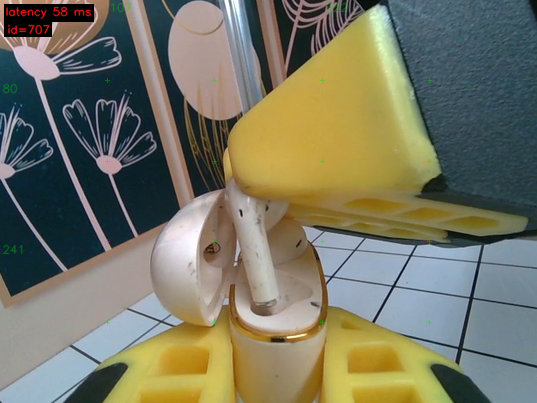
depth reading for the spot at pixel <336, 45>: 6.1 centimeters
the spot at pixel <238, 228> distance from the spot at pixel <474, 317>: 43.9 centimeters
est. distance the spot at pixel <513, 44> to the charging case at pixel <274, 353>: 7.2 centimeters
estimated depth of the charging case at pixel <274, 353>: 6.5 centimeters
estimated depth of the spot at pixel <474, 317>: 40.4 centimeters
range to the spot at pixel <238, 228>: 7.1 centimeters
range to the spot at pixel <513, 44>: 6.0 centimeters
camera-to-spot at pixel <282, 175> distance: 6.5 centimeters
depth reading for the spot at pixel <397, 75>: 5.7 centimeters
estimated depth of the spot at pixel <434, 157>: 5.4 centimeters
